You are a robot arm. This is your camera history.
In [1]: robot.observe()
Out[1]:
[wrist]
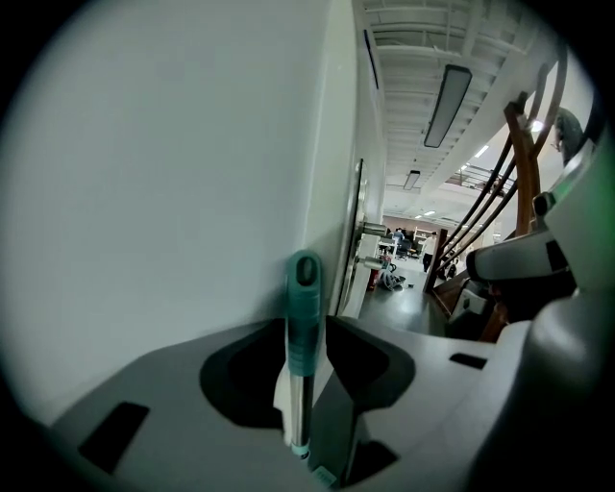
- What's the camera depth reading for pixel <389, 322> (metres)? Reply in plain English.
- Looking through the camera, pixel <389, 322> is about 1.68 m away.
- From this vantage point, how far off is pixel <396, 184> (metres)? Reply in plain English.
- Relative to the camera, pixel <396, 184> sits at a depth of 3.85 m.
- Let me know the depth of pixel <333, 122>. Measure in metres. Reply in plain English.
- Relative to the camera, pixel <333, 122> sits at a depth of 0.09 m.
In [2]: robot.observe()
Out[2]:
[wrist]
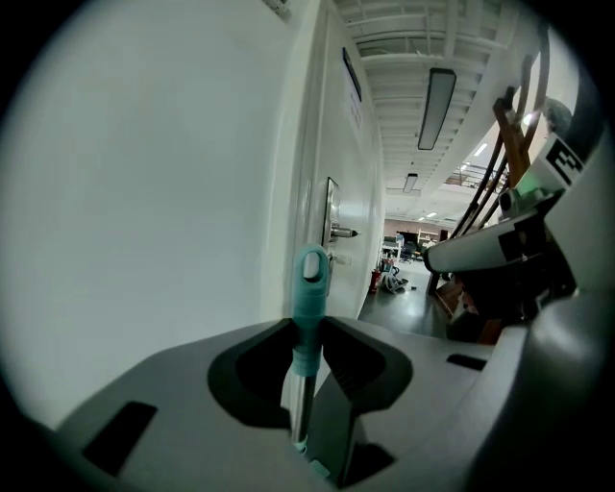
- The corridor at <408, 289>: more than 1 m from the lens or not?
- yes
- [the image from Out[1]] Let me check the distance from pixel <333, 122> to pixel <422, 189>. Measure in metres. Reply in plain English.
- Pixel <333, 122> and pixel <422, 189> sit about 5.14 m from each other.
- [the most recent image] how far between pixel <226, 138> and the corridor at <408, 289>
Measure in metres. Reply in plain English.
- Taking depth into account, pixel <226, 138> and the corridor at <408, 289> are 3.46 m apart.
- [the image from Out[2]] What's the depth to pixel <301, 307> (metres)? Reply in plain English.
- From the lens, pixel <301, 307> is about 0.10 m away.
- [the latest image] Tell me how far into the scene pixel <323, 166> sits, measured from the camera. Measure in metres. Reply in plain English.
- The distance from the camera to pixel <323, 166> is 0.29 m.
